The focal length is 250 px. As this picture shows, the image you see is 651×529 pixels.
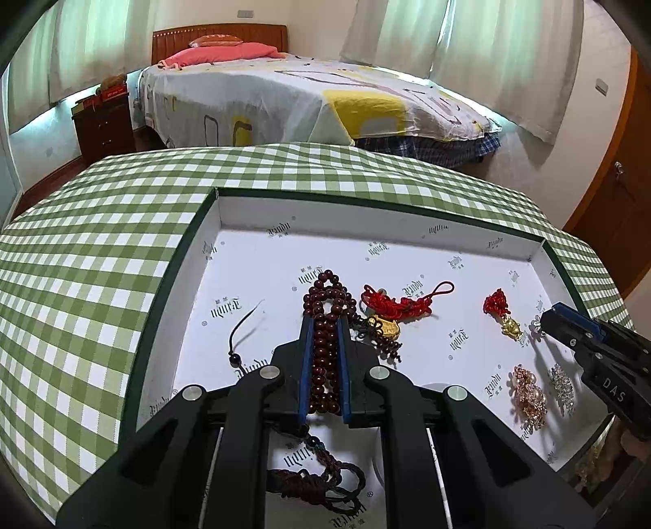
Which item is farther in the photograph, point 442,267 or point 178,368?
point 442,267

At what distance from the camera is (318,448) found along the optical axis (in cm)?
8.9

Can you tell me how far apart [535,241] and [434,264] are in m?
0.142

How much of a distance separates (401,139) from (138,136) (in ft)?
6.812

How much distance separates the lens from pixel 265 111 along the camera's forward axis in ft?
1.313

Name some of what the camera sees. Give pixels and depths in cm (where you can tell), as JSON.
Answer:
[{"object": "white box", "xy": [252, 261], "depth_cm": 16.5}, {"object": "dark red bead bracelet", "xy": [325, 303]}]

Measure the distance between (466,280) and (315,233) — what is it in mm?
129

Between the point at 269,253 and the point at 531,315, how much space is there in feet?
0.764

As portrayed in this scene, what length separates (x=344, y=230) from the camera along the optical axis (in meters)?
0.190

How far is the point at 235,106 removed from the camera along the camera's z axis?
451 mm

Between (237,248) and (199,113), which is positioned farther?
(199,113)

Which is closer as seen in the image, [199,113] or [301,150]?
[301,150]

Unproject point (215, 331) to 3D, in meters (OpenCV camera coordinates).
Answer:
(-0.062, 0.038, 0.127)

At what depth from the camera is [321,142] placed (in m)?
0.356

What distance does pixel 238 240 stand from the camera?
0.578 ft

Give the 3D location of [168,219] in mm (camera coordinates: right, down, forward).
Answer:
(-136, -37, 184)

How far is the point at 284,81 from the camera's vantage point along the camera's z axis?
0.358m

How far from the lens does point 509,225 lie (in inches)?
10.06
